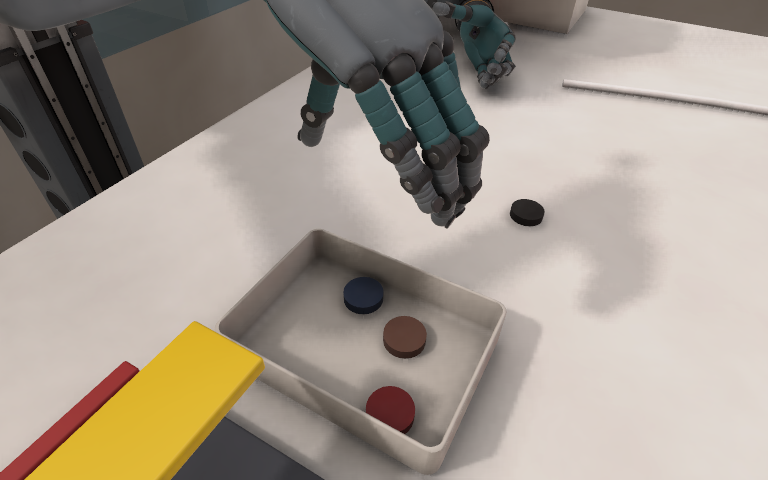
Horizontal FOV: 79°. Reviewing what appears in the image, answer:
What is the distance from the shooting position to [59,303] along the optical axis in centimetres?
39.9

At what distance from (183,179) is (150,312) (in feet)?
0.623

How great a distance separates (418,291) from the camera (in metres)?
0.395

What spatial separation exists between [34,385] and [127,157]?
0.532 m

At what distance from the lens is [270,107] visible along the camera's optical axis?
65.4cm

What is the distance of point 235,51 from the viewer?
1.631 m

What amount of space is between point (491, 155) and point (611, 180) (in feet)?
0.457

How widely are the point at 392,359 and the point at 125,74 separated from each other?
4.323 feet

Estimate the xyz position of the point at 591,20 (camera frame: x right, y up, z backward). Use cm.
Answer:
(41.3, 43.7, -93.4)

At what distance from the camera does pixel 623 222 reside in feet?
1.599

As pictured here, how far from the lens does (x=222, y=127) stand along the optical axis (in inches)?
24.13

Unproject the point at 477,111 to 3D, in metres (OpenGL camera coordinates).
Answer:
(0.131, 0.179, -0.655)

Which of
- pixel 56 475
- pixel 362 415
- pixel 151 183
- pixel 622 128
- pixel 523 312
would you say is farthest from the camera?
pixel 622 128

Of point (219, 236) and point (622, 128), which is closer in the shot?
point (219, 236)

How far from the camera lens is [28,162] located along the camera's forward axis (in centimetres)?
71.4

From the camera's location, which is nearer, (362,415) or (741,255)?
(362,415)

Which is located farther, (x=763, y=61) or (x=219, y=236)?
(x=763, y=61)

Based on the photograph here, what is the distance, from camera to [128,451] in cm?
20.8

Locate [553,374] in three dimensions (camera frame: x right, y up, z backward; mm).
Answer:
(129, -102, -357)

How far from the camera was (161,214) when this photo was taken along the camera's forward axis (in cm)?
48.5

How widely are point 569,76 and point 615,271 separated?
428 mm

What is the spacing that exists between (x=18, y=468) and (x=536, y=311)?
0.369 metres

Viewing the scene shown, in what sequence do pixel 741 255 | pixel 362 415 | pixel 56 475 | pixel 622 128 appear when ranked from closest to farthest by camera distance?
pixel 56 475
pixel 362 415
pixel 741 255
pixel 622 128
